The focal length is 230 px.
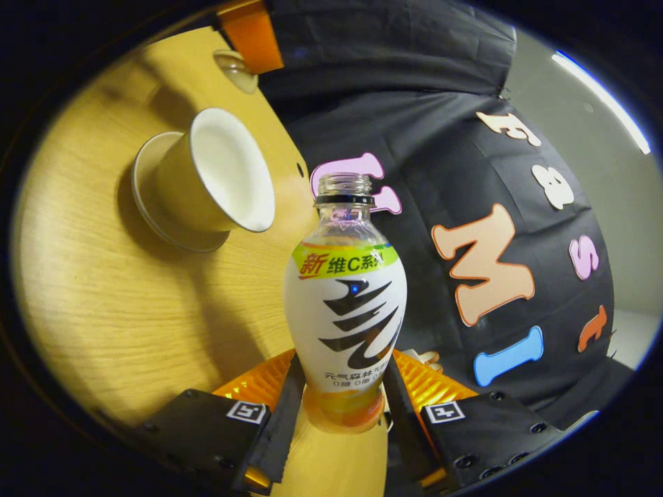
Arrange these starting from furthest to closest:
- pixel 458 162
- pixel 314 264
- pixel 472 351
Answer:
pixel 458 162
pixel 472 351
pixel 314 264

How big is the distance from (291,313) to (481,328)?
551 millimetres

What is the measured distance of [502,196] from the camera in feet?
1.620

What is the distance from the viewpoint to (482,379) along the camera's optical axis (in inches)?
14.88

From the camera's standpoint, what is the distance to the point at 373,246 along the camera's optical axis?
8.4 cm

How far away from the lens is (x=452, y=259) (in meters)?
0.494

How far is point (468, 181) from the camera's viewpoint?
21.29 inches

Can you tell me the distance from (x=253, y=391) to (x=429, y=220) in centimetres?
58.0

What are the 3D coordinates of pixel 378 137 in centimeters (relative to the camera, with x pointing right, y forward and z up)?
(16.3, 68.8, 45.8)

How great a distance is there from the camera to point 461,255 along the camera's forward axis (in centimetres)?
48.8

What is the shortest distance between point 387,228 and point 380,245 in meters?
0.513

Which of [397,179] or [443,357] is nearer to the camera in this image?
[443,357]

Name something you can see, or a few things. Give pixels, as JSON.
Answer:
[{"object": "water bottle", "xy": [345, 304]}]

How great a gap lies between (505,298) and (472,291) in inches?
4.09

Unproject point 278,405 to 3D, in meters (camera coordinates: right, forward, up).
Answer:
(-0.023, 0.066, -0.072)

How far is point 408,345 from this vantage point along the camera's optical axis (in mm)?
473

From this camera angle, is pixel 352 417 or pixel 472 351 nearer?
pixel 352 417

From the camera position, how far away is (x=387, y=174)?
2.074ft
